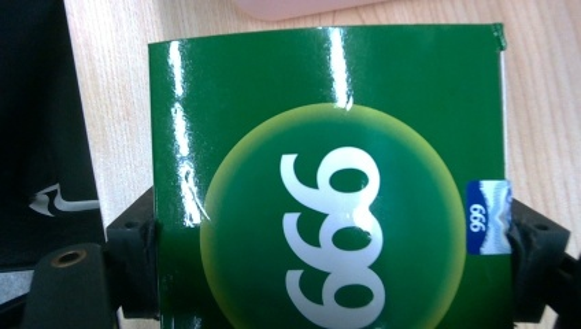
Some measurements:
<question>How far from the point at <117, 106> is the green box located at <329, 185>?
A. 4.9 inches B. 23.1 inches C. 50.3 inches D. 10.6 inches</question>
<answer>A</answer>
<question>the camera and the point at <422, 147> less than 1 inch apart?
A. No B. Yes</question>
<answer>A</answer>
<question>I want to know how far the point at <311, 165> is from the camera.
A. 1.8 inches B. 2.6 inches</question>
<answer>B</answer>
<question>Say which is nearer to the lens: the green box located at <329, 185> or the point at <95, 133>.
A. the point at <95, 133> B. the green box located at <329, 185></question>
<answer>B</answer>
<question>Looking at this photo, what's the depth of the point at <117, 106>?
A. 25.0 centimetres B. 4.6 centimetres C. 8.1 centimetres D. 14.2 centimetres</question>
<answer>D</answer>
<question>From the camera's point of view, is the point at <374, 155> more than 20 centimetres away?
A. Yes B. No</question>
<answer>B</answer>
